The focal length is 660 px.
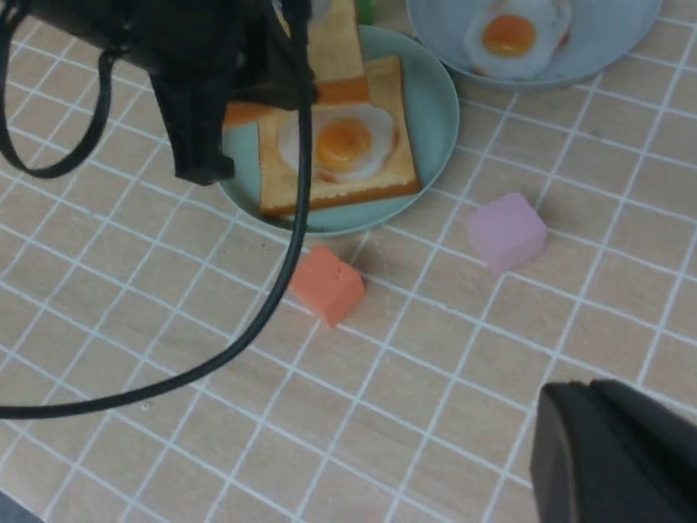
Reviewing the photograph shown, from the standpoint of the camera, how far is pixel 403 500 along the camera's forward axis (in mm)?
382

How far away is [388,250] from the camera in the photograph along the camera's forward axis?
0.454 meters

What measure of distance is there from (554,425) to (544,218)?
366 millimetres

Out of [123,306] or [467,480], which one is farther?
[123,306]

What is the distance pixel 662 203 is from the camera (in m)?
0.438

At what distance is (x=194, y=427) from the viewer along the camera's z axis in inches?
16.54

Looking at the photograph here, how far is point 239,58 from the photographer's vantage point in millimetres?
315

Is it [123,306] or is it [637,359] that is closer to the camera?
[637,359]

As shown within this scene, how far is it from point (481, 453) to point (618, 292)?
0.133 meters

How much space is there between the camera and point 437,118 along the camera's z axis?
0.487 m

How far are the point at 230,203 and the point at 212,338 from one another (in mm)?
107

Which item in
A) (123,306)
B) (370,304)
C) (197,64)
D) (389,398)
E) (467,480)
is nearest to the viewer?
(197,64)

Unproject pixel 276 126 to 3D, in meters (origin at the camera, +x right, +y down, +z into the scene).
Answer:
(-0.054, -0.101, 0.493)

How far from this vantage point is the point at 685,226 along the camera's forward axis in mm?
429

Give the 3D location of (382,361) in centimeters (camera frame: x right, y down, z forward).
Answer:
(2.2, 6.4, 42.1)

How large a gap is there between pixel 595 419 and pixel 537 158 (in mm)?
394

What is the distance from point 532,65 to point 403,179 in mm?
134

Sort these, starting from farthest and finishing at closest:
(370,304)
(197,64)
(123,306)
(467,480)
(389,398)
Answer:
(123,306), (370,304), (389,398), (467,480), (197,64)

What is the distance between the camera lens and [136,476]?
0.412 meters

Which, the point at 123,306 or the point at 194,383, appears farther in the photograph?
the point at 123,306

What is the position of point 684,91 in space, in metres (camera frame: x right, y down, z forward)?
(0.232, -0.118, 0.471)

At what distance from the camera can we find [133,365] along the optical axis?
0.446m

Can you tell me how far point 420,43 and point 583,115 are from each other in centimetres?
13.7
